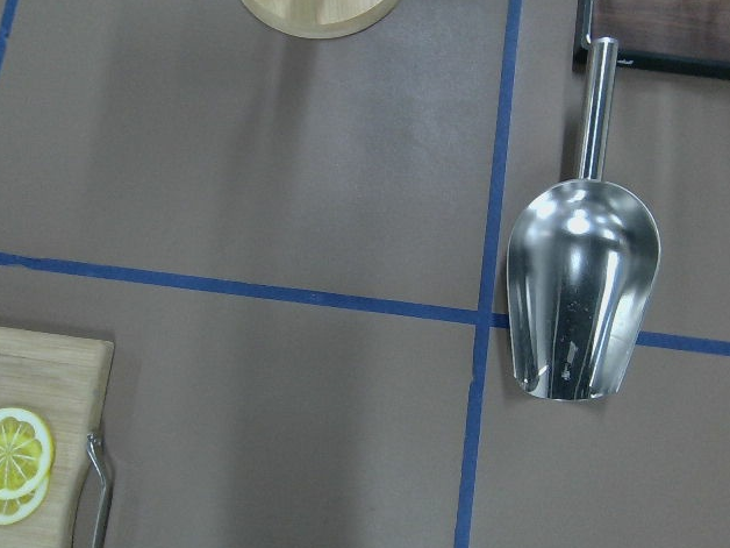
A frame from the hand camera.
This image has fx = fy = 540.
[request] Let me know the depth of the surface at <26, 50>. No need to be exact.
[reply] 425 millimetres.
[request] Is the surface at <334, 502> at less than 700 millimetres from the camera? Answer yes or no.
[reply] Yes.
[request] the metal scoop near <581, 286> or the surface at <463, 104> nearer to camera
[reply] The metal scoop near <581, 286>.
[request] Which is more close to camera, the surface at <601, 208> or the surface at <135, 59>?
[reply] The surface at <601, 208>.
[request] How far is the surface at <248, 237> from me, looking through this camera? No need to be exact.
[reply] 398 millimetres.
